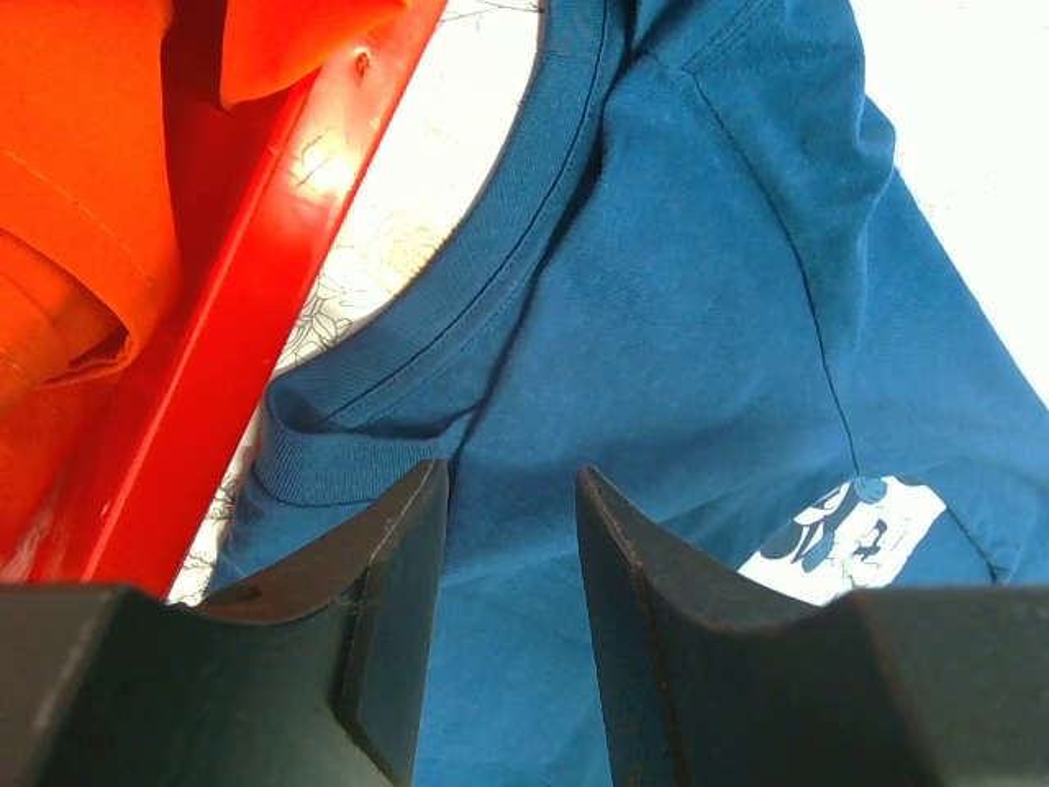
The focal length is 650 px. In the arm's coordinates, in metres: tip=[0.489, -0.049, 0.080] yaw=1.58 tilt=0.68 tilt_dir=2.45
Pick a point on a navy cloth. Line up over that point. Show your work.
Navy cloth: pixel (697, 295)
Going straight down, the gripper lands at: (422, 397)
Error right in the picture ≈ 0.096 m
Error up in the picture ≈ 0.024 m
Picture right, in the arm's axes = (cos(yaw), sin(yaw)) = (cos(1.58), sin(1.58)) = (-0.009, 1.000)
Picture up, in the arm's axes = (-sin(yaw), cos(yaw)) = (-1.000, -0.009)
Move = error right * picture right + error up * picture up = 0.096 * (-0.009, 1.000) + 0.024 * (-1.000, -0.009) = (-0.025, 0.096) m
Goal = tip + move = (0.489, -0.049) + (-0.025, 0.096) = (0.464, 0.047) m
Length of the move = sqrt((-0.025)^2 + 0.096^2) = 0.099 m
Already lined up (within 0.02 m)? 0.099 >= 0.02, so no
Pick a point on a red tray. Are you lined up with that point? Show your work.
Red tray: pixel (267, 172)
Going straight down, the gripper lands at: (422, 397)
Error right in the picture ≈ -0.046 m
Error up in the picture ≈ 0.068 m
Picture right, in the arm's axes = (cos(yaw), sin(yaw)) = (cos(1.58), sin(1.58)) = (-0.009, 1.000)
Picture up, in the arm's axes = (-sin(yaw), cos(yaw)) = (-1.000, -0.009)
Move = error right * picture right + error up * picture up = -0.046 * (-0.009, 1.000) + 0.068 * (-1.000, -0.009) = (-0.068, -0.047) m
Goal = tip + move = (0.489, -0.049) + (-0.068, -0.047) = (0.421, -0.096) m
Length of the move = sqrt((-0.068)^2 + (-0.047)^2) = 0.083 m
Lined up (within 0.02 m)? 0.083 >= 0.02, so no
